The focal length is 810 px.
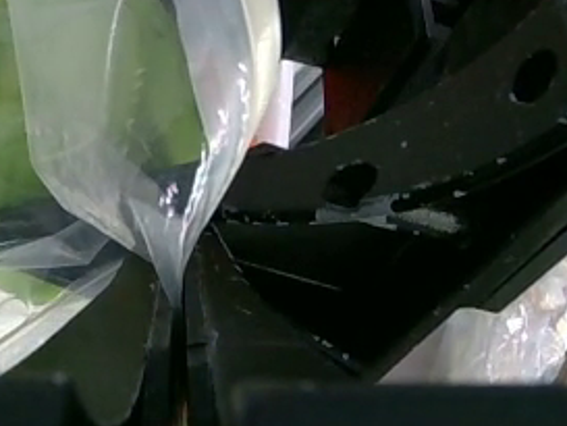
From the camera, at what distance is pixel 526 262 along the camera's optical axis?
13.1 cm

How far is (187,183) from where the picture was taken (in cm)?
13.6

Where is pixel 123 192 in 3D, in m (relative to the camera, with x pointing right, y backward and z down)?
(-0.028, -0.140, -0.004)

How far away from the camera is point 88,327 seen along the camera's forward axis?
0.091m

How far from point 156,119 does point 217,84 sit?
1.3cm

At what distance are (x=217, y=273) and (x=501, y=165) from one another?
0.042m

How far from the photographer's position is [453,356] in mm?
928

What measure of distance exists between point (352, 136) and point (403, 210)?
0.016m

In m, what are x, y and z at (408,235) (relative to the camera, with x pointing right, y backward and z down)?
(0.022, -0.147, 0.004)

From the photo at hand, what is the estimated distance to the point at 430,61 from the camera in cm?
18.6

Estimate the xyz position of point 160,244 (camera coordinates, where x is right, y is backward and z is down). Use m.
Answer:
(-0.019, -0.128, 0.005)

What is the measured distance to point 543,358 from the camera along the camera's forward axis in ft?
3.400

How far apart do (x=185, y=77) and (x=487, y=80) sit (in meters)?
0.052

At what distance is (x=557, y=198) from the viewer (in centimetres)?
11.8

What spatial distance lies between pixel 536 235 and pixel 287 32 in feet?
0.406

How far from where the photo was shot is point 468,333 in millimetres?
938

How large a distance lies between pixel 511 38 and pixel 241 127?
46mm

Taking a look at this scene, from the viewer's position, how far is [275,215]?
14.0 centimetres
